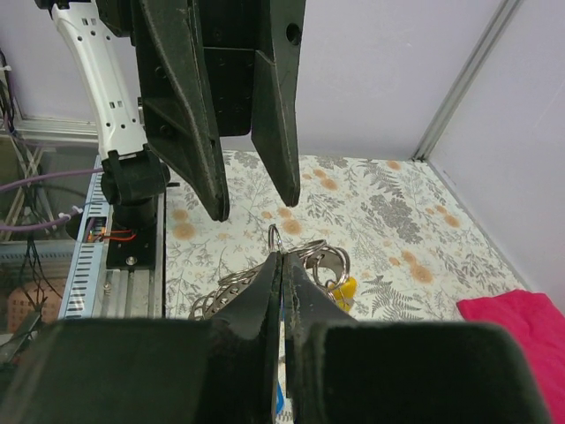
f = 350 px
Of the point at <527, 117> and the point at <127, 185>, the one sitting further away is the point at <527, 117>.
Of the point at <244, 95> and the point at <62, 223>, the one sitting further away is the point at <62, 223>.
Of the point at <244, 230> and the point at <329, 164>, the one sitting further away is the point at <329, 164>.
In camera coordinates, the point at <513, 127> has a depth of 76.3 centimetres.
As the crow flies, the point at <62, 223> to the point at <244, 95> is 50.0 centimetres.
The straight-line distance between the point at <329, 164> and the point at <513, 127> is 41.6 centimetres.
